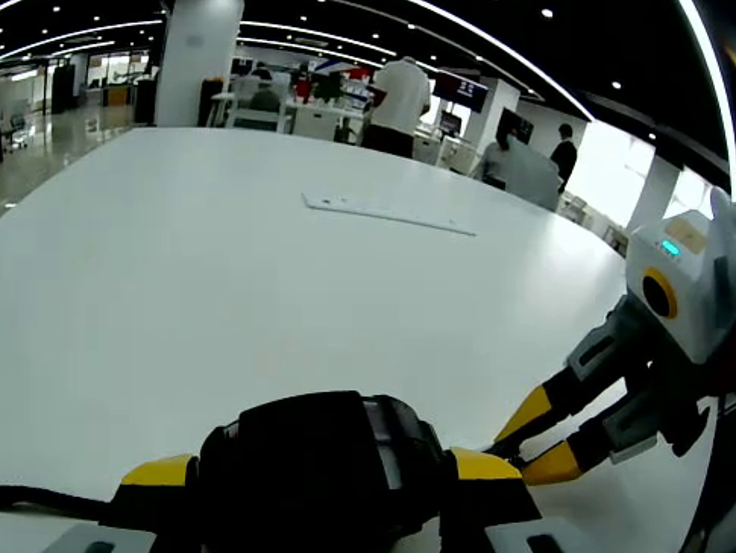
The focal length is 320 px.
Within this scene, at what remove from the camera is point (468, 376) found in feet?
0.747

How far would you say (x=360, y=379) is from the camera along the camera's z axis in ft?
0.654

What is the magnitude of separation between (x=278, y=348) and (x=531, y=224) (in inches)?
29.90

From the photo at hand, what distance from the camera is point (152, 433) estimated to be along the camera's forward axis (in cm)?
12.3

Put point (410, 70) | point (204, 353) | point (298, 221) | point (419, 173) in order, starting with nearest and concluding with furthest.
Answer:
point (204, 353) < point (298, 221) < point (419, 173) < point (410, 70)

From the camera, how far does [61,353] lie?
13.1 centimetres

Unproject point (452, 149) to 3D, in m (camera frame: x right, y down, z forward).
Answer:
(1.265, -1.856, 4.350)

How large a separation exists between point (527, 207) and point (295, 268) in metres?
0.902

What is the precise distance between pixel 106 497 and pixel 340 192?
0.471m

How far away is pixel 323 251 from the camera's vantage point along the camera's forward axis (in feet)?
1.050

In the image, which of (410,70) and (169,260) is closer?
(169,260)

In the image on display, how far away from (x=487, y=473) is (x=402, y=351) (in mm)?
150

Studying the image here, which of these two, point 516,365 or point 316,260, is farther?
point 316,260

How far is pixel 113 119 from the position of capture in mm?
3238

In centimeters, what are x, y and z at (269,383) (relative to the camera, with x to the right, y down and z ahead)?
(-5.8, 6.3, 17.5)

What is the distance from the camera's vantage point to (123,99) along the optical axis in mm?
3575

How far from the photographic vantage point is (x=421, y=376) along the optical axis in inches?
8.51

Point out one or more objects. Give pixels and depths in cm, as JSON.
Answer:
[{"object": "case", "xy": [319, 489], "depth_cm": 6.4}]
